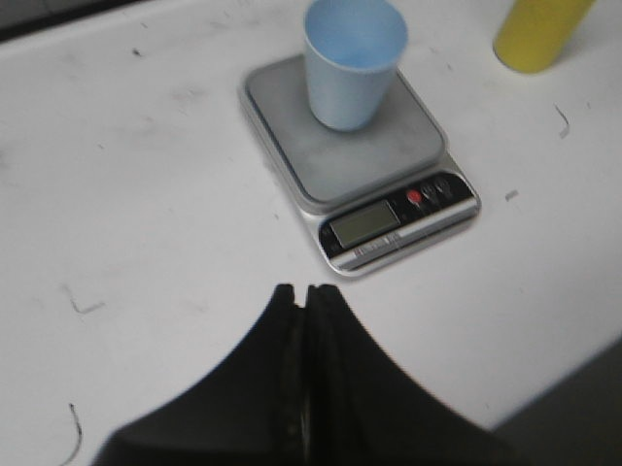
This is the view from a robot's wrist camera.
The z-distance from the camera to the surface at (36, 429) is 32 cm.
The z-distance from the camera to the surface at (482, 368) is 36 cm.
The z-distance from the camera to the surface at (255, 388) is 7 cm.
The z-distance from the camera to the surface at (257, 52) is 48 cm.
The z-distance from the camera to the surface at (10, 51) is 45 cm.
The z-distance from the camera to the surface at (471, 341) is 37 cm.
